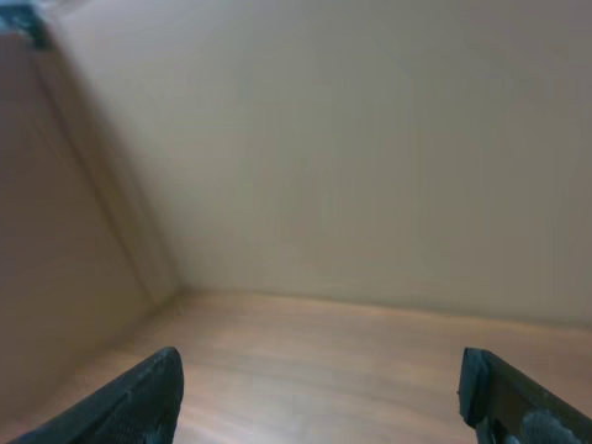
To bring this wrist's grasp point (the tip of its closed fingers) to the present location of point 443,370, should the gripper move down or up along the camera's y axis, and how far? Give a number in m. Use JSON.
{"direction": "down", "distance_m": 0.202}

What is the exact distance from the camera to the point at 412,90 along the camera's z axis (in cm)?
59.8

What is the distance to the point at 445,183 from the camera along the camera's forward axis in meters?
0.640

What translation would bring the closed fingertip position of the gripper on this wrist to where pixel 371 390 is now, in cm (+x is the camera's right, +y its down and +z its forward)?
(11.5, 23.5, 53.8)

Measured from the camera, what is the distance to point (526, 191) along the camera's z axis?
0.577 m

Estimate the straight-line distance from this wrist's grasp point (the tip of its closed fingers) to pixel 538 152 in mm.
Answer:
576

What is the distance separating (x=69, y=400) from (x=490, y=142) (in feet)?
3.106

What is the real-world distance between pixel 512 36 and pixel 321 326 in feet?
1.989

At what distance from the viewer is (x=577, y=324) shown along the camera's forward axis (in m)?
0.610

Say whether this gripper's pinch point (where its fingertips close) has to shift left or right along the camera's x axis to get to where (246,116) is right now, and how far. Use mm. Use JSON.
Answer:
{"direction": "left", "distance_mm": 105}

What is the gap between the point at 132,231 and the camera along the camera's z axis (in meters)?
1.141

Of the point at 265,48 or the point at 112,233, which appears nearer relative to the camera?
the point at 265,48

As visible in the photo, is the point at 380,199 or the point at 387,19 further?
the point at 380,199

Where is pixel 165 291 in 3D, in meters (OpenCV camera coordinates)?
(-0.377, 0.203, 1.200)

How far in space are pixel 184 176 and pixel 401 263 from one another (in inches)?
22.05

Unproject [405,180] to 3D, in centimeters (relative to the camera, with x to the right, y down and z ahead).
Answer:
(18.9, -7.2, 68.0)

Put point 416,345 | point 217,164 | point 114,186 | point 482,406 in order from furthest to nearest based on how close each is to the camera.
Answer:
point 114,186, point 217,164, point 416,345, point 482,406

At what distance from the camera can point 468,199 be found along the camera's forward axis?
63.2cm

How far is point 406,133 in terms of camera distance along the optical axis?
2.094ft

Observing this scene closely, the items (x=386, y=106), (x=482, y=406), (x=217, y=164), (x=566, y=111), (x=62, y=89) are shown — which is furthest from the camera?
(x=62, y=89)

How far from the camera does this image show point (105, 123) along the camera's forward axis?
106.1 centimetres

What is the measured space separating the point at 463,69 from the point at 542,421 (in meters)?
0.578

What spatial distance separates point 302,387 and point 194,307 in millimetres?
471

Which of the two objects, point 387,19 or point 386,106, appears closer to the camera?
point 387,19

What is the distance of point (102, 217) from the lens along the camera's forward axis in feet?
3.555

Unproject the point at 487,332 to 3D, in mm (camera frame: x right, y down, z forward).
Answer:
(328, 189, 659)

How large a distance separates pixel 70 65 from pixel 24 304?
575mm
